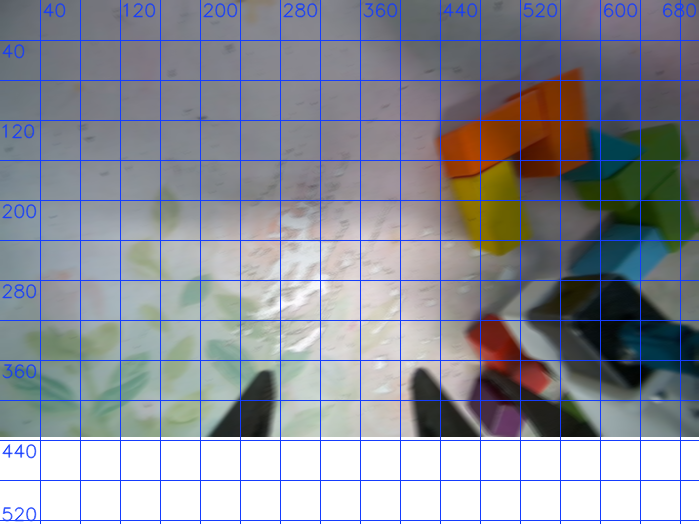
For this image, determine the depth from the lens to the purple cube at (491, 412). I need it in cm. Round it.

20 centimetres

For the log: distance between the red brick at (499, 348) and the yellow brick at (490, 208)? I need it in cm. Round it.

10 centimetres

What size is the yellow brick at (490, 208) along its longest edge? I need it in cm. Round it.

6 centimetres

